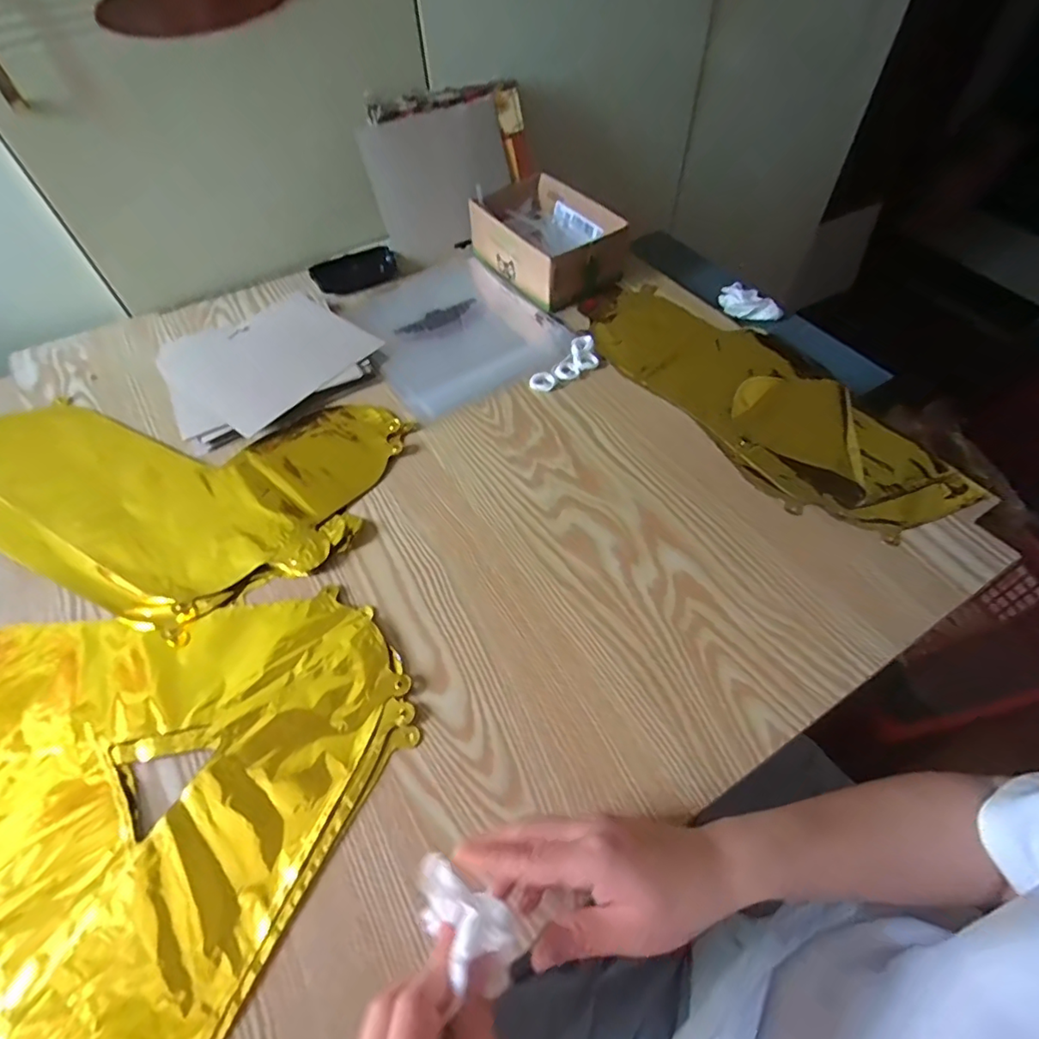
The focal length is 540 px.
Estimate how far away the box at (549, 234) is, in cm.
70.0
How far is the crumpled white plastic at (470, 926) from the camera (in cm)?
26.8
